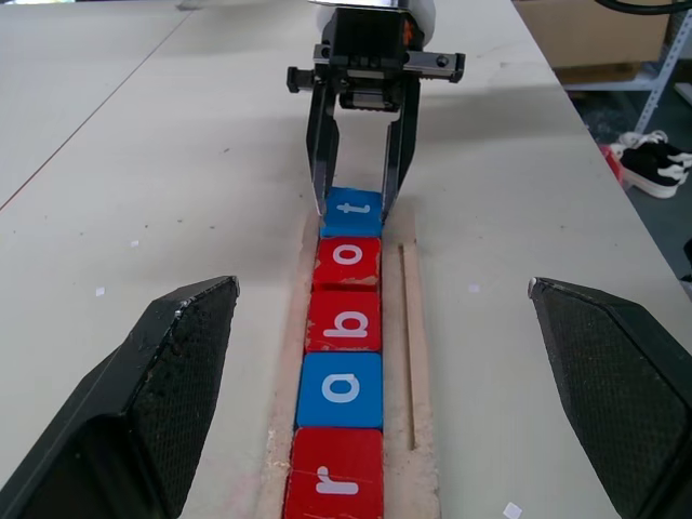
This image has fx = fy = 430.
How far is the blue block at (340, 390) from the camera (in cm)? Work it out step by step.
Physical size ≈ 3.1 cm
Endpoints: (300, 390), (382, 390)
Apparent size = 382 - 300 = 82 px
Distance from the camera = focal length * physical size / apparent size = 430 * 3.1 / 82 = 16.3 cm
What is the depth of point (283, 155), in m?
0.282
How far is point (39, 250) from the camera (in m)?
0.228
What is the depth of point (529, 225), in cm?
23.0
